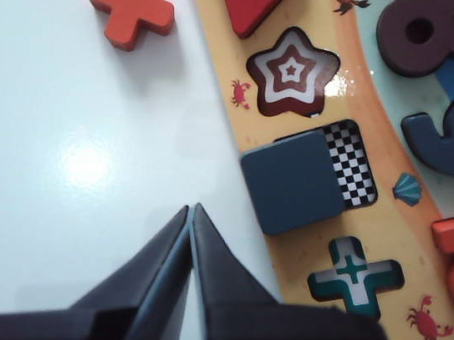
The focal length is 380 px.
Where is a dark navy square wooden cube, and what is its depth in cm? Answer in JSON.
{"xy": [288, 173], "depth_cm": 14.1}
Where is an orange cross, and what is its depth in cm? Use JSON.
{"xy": [130, 3], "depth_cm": 15.1}
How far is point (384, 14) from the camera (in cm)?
13.3
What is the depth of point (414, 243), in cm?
14.1
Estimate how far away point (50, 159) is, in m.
0.17
